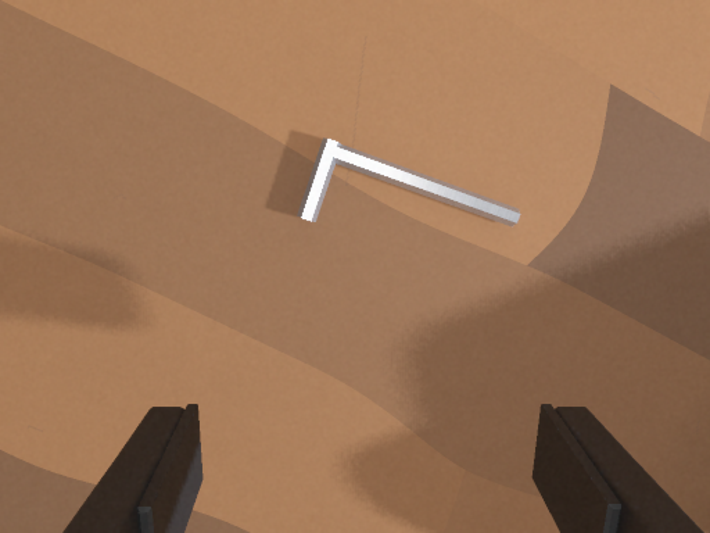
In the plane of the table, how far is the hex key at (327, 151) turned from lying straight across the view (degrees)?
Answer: 19
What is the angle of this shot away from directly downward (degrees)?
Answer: 9
